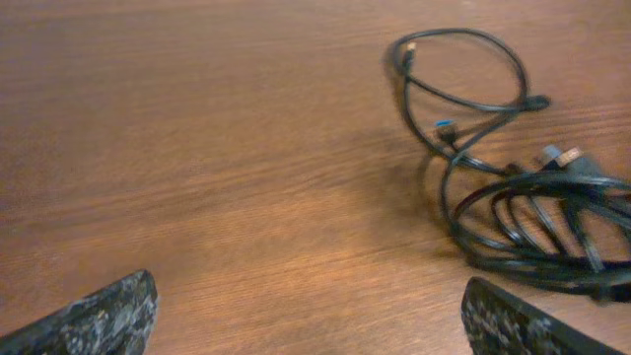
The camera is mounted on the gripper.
sensor-to-spot at 233,254 distance - 23.8 centimetres
camera range to the spot at 374,337 - 21.6 centimetres
viewer distance to the spot at 309,252 - 24.3 centimetres
closer to viewer the spot at 497,327 vs the spot at 138,105 - the spot at 497,327
the spot at 190,75 range from camera - 32.7 centimetres
